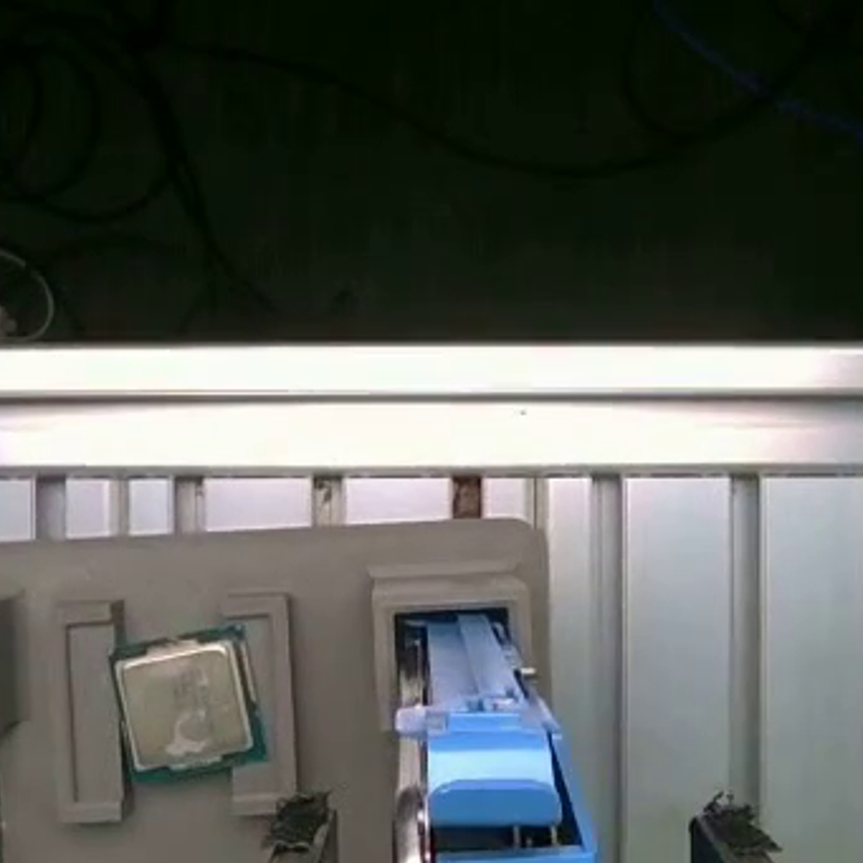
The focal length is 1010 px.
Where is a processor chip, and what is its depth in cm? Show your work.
Position in the image: (183, 689)
Opposite edges: (174, 640), (196, 767)
Apparent size = sqrt((196 - 174)**2 + (767 - 640)**2) = 129 px
Physical size ~ 3.4 cm
Distance from the camera = focal length * physical size / apparent size = 1010 * 3.4 / 129 = 26.6 cm
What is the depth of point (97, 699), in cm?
26.8
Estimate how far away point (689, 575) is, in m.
0.284
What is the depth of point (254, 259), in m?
1.097
